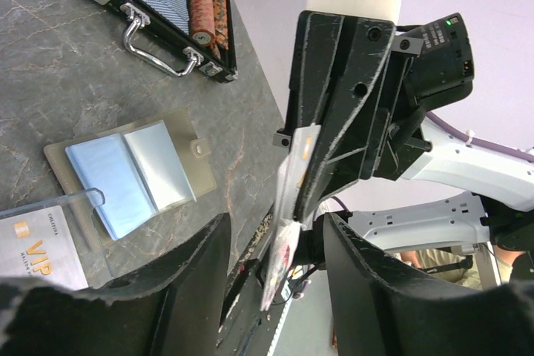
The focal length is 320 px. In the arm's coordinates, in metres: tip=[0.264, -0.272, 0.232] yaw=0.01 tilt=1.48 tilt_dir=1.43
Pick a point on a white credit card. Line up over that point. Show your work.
White credit card: pixel (25, 244)
Spot straight below the gripper: (35, 277)
Offset right in the picture: about -0.021 m
Offset up in the picture: about 0.018 m
Picture right, in the arm's axes = (cos(yaw), sin(yaw)) = (cos(0.01), sin(0.01)) = (1.000, 0.010)
Picture up, in the arm's axes = (-sin(yaw), cos(yaw)) = (-0.010, 1.000)
Move = offset right * picture right + offset up * picture up = -0.021 * (1.000, 0.010) + 0.018 * (-0.010, 1.000) = (-0.021, 0.018) m
Goal = tip + move = (0.264, -0.272) + (-0.021, 0.018) = (0.243, -0.254) m
Length of the move = sqrt((-0.021)^2 + 0.018^2) = 0.028 m
Already lined up (within 0.02 m)? 0.028 >= 0.02, so no
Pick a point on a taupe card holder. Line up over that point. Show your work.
Taupe card holder: pixel (191, 146)
Spot straight below the gripper: (35, 277)
Offset right in the picture: about 0.071 m
Offset up in the picture: about 0.141 m
Picture right, in the arm's axes = (cos(yaw), sin(yaw)) = (cos(0.01), sin(0.01)) = (1.000, 0.010)
Picture up, in the arm's axes = (-sin(yaw), cos(yaw)) = (-0.010, 1.000)
Move = offset right * picture right + offset up * picture up = 0.071 * (1.000, 0.010) + 0.141 * (-0.010, 1.000) = (0.070, 0.142) m
Goal = tip + move = (0.264, -0.272) + (0.070, 0.142) = (0.334, -0.130) m
Length of the move = sqrt(0.070^2 + 0.142^2) = 0.158 m
Already lined up (within 0.02 m)? 0.158 >= 0.02, so no
